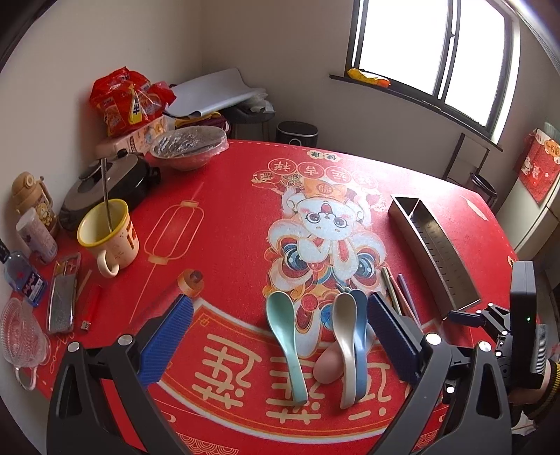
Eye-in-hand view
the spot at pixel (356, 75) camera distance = 92.7 cm
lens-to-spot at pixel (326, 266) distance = 32.8 cm
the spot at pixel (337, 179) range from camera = 50.5 cm
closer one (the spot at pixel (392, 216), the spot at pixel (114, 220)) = The spot at pixel (114, 220)
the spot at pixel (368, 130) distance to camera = 115.9 cm
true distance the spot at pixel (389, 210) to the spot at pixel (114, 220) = 53.9 cm
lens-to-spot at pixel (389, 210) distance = 43.3 cm
